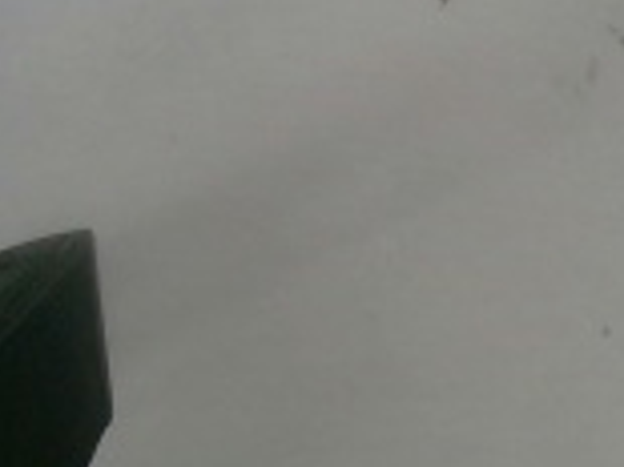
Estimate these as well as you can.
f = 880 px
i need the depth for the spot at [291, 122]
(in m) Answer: About 0.219 m
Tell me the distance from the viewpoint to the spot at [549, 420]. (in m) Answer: About 0.229 m
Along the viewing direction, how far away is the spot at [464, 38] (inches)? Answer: About 8.9 in
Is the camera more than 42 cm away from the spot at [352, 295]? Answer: No
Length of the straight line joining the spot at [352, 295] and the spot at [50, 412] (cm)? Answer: About 13.8 cm
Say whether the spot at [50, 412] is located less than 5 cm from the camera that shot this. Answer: No
